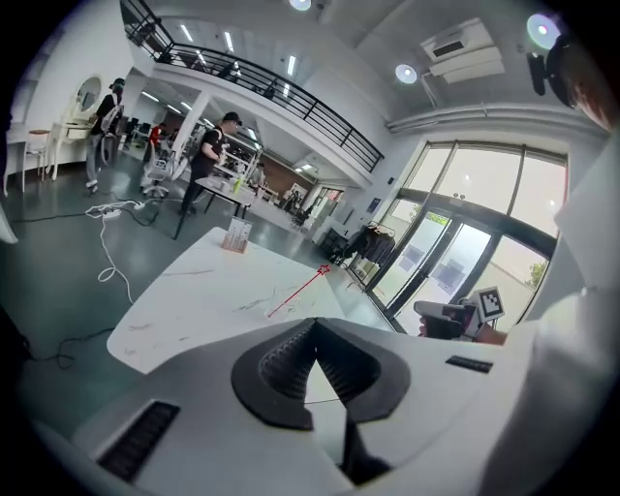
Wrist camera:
Operator: At what distance from the camera does the spot at (319, 232) appear?
A) 8 ft
B) 16 ft
Robot: B
Operator: Let me know the depth of the spot at (194, 224).
A) 13 ft
B) 3 ft
C) 6 ft
D) 29 ft
Robot: C
Operator: How far away from the viewer does the spot at (324, 164) sit?
A) 27 ft
B) 17 ft
Robot: B
Operator: From the camera, how far is the spot at (248, 201)?
A) 5 ft
B) 3 ft
Robot: A
Operator: depth check: the spot at (419, 196) vs the spot at (353, 118), which is farther
A) the spot at (419, 196)
B) the spot at (353, 118)
Robot: B
Operator: Compute the depth of the spot at (358, 170) in camera coordinates.
A) 9 ft
B) 13 ft
Robot: B
Operator: In three-dimensional space, how far apart are the spot at (319, 232) and the spot at (358, 170)?
A) 5 ft
B) 8 ft
C) 3 ft
D) 12 ft
Robot: B
